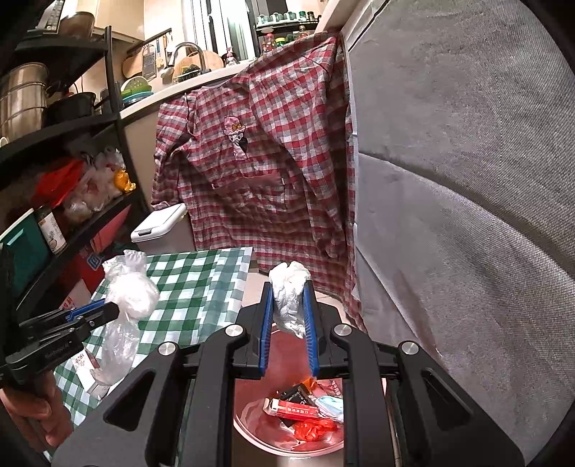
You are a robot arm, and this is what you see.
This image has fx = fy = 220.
Query: From this vantage point, how far off is the tissue wad at pixel (289, 298)?
[a] 25.2 cm [b] 2.5 cm [c] 5.5 cm [d] 11.7 cm
Result: d
Query: Estimate the camera's range to the checked tablecloth at pixel (201, 287).
[a] 20.5 cm [b] 93.8 cm [c] 43.9 cm [d] 9.6 cm
Result: c
Query: What's the distance from my viewpoint to the surface at (234, 318)?
[a] 36.5 cm [b] 17.9 cm
Result: a
